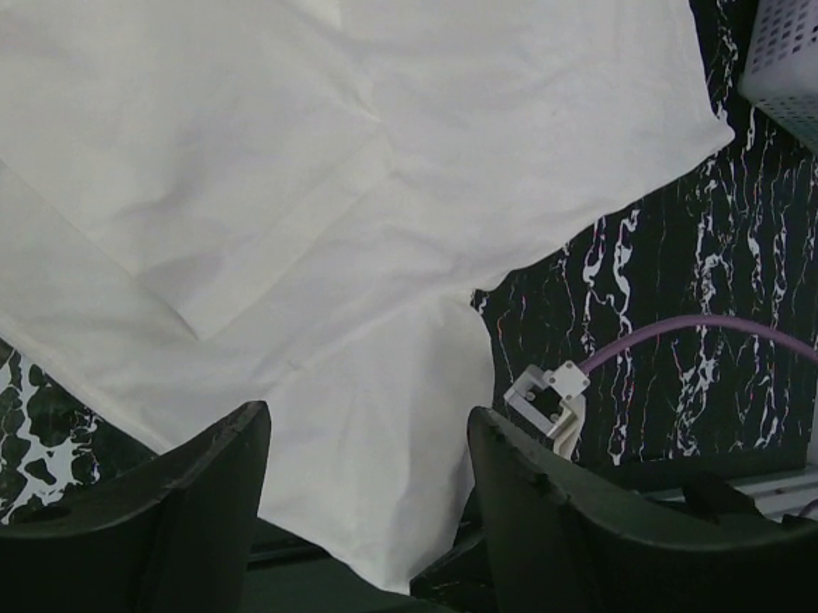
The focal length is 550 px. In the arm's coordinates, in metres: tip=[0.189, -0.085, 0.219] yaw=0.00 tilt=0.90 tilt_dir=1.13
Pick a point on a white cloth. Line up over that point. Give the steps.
White cloth: pixel (212, 204)
Where the gripper would land: (208, 348)
Gap right in the picture ≈ 0.002 m
Gap up in the picture ≈ 0.085 m
Picture right, in the arm's axes = (cos(yaw), sin(yaw)) = (cos(0.00), sin(0.00)) = (1.000, 0.000)
Picture up, in the arm's axes = (-sin(yaw), cos(yaw)) = (0.000, 1.000)
Move = gap right · picture right + gap up · picture up = 0.002 · (1.000, 0.000) + 0.085 · (0.000, 1.000) = (0.002, 0.085) m
Goal = tip + move = (0.189, -0.085) + (0.002, 0.085) = (0.191, 0.000) m
Length of the move = √(0.002² + 0.085²) = 0.085 m
Lined up to begin with (within 0.02 m)? 0.085 ≥ 0.02, so no
